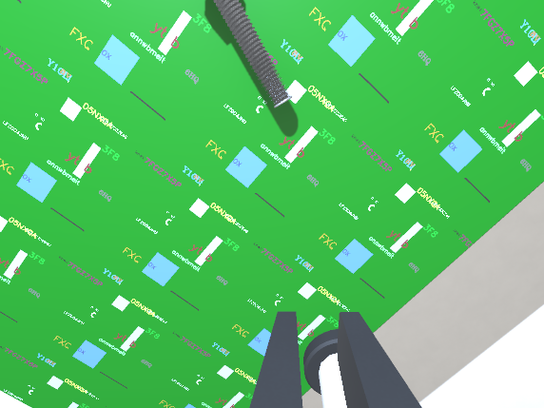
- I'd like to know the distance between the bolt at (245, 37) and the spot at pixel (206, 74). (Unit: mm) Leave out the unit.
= 54
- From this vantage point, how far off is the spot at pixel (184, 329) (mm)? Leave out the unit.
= 420
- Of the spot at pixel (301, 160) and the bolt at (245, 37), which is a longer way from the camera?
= spot at pixel (301, 160)
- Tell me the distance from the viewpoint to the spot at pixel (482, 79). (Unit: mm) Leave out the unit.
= 328
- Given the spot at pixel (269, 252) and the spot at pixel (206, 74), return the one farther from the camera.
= spot at pixel (269, 252)
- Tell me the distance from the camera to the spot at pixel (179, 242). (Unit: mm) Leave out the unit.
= 386
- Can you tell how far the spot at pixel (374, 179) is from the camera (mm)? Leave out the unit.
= 359
